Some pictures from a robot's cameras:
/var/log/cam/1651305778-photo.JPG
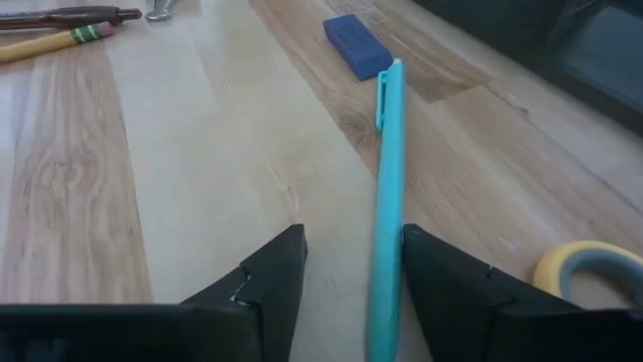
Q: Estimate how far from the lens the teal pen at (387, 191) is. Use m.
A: around 0.071m
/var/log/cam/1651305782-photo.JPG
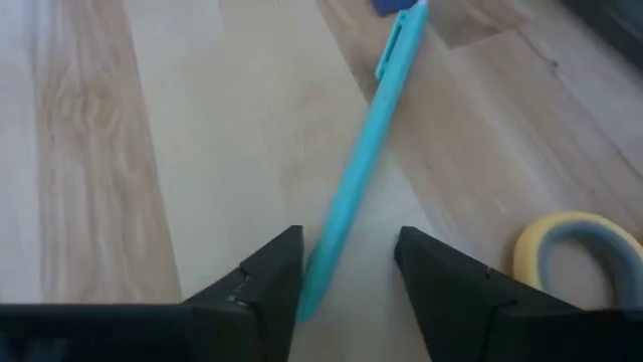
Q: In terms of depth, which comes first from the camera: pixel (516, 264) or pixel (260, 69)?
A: pixel (516, 264)
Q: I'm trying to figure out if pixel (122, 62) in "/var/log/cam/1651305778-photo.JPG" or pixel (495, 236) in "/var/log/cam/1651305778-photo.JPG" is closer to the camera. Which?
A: pixel (495, 236) in "/var/log/cam/1651305778-photo.JPG"
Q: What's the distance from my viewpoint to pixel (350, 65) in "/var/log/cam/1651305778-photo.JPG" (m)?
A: around 0.100m
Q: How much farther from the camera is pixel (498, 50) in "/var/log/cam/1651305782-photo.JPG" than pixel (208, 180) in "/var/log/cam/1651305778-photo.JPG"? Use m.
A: 0.021m
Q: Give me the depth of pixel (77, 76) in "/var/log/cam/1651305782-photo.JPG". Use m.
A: around 0.102m
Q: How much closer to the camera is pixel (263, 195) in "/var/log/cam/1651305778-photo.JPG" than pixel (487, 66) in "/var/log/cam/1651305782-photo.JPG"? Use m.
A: 0.022m
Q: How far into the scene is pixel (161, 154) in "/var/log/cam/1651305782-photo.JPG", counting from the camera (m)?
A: around 0.092m
